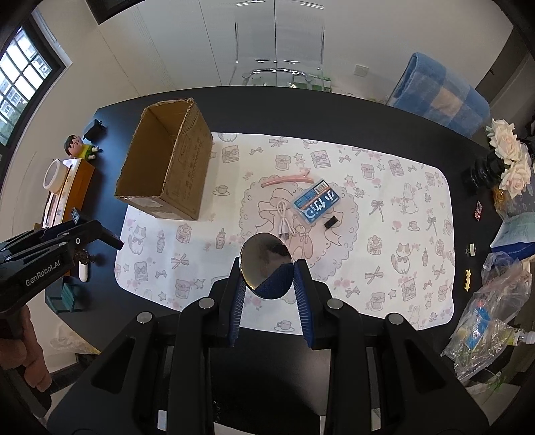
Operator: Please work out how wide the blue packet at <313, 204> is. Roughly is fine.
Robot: 5 centimetres
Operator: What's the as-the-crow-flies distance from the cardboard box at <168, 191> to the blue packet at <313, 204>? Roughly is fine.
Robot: 24 centimetres
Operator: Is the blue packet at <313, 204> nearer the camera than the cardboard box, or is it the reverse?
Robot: the cardboard box
